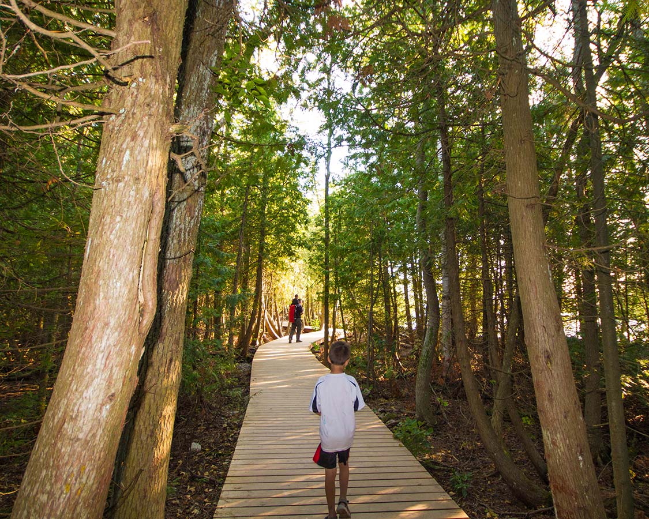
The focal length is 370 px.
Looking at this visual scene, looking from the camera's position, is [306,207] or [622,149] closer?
[622,149]

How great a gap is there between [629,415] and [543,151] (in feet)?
18.3

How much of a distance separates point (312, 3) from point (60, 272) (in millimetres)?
4727

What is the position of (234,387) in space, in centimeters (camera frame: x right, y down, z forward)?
(-260, 370, 1077)

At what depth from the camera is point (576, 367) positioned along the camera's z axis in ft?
25.3

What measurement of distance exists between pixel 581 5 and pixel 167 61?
4.83 m

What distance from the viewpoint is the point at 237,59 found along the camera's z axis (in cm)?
312

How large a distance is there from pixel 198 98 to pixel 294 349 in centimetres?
1386

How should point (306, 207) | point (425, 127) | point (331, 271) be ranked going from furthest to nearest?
point (306, 207) → point (331, 271) → point (425, 127)

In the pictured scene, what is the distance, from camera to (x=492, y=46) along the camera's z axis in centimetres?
441

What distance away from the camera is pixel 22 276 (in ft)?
13.4

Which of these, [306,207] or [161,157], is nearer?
[161,157]

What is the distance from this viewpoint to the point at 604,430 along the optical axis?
698 centimetres

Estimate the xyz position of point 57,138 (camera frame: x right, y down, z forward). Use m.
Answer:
(-3.08, -1.39, 4.30)

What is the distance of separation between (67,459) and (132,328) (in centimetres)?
59

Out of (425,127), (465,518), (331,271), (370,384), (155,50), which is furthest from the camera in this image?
(331,271)

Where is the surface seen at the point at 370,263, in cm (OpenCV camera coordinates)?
(134, 11, 1081)

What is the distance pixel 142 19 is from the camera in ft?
6.50

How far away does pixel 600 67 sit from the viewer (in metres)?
4.16

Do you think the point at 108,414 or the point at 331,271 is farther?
the point at 331,271

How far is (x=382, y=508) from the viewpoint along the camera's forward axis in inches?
152

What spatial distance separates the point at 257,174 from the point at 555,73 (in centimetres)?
407

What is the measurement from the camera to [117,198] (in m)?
1.82
